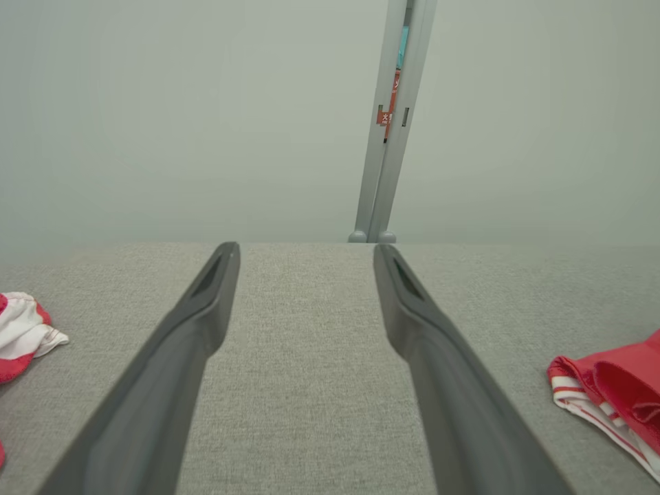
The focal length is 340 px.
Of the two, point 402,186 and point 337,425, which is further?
point 402,186

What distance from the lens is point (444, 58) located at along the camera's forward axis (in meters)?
0.60

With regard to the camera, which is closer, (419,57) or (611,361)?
(611,361)

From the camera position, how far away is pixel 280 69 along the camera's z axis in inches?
21.94

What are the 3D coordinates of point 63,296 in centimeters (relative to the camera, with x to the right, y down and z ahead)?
(-23.8, 4.5, 27.3)

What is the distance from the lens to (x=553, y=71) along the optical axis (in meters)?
0.64

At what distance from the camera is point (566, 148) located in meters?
0.72

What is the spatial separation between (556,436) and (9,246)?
0.92 m

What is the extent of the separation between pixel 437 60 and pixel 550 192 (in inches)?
15.43

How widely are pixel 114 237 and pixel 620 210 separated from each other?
1.13 meters

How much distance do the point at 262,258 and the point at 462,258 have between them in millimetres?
237

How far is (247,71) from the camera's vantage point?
0.55 metres

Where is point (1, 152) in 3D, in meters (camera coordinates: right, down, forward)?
(-0.607, -0.175, 0.534)

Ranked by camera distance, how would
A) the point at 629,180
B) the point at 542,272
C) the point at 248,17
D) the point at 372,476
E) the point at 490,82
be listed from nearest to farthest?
the point at 372,476
the point at 542,272
the point at 248,17
the point at 490,82
the point at 629,180

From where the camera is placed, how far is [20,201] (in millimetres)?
581

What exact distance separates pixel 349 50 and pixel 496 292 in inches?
17.85

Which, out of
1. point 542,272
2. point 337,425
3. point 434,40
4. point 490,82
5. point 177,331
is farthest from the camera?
point 490,82

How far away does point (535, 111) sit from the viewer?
67.3 cm

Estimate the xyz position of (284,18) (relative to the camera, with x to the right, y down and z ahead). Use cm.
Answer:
(-7.3, -37.2, 52.2)

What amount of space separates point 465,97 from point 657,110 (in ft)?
1.38

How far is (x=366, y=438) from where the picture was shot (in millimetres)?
203

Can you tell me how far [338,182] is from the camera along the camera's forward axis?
67.8 cm
